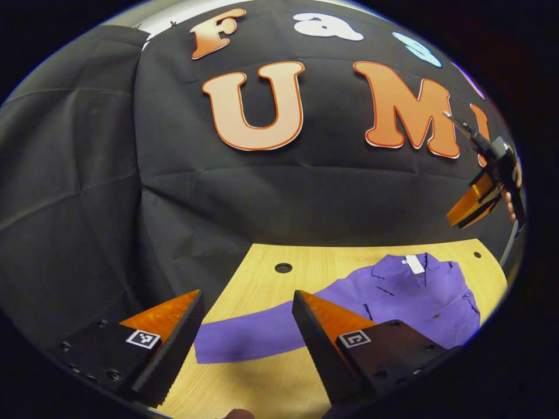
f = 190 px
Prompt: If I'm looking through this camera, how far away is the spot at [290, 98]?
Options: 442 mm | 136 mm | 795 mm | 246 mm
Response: 442 mm

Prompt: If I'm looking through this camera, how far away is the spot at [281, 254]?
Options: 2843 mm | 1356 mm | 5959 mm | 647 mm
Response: 647 mm

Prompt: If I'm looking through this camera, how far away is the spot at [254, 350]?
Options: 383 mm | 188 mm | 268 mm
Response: 268 mm

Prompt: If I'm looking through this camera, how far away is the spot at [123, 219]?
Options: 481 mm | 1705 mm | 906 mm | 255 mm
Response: 481 mm

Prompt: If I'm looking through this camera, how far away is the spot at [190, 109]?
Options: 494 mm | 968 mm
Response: 494 mm

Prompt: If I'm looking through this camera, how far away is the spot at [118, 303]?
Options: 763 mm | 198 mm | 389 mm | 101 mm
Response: 389 mm

